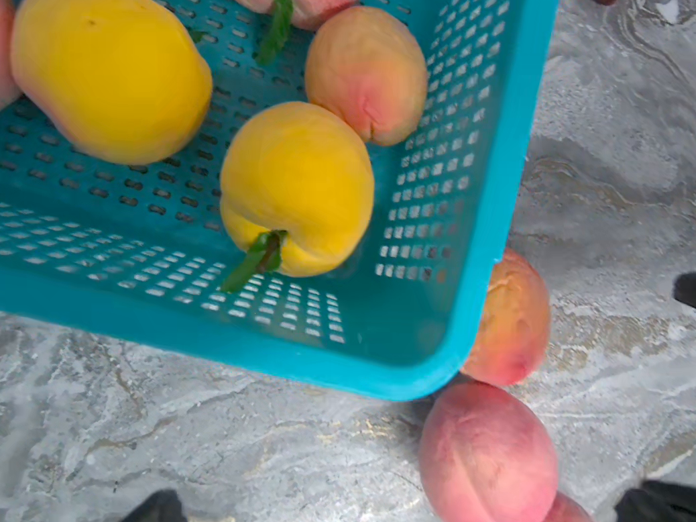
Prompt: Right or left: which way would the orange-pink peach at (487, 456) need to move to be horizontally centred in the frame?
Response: left

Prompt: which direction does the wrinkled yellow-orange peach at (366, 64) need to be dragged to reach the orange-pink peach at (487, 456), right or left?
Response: right

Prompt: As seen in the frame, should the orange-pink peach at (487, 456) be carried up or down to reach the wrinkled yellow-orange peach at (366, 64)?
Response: up

